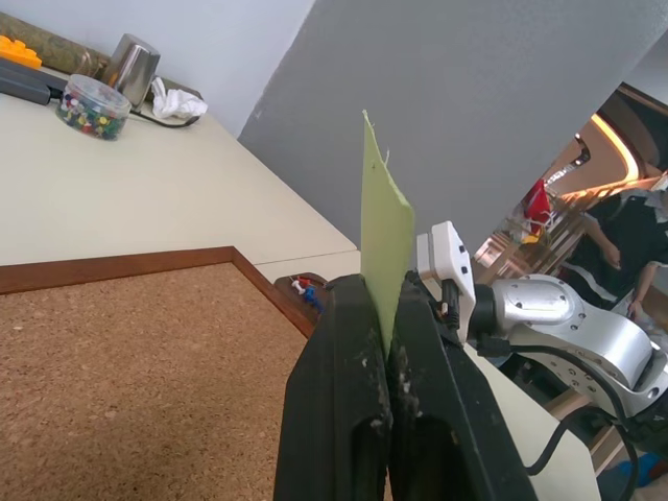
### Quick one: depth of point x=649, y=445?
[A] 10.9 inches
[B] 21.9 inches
[A]

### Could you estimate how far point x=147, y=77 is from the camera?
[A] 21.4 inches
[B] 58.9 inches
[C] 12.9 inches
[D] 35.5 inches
[A]

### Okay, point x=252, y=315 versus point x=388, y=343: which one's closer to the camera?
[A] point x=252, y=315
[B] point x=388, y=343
[B]

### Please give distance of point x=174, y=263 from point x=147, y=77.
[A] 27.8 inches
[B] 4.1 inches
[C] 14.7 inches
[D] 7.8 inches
[C]

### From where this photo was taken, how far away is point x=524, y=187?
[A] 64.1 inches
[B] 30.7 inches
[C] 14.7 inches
[B]

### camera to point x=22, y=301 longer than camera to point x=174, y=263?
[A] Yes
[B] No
[B]

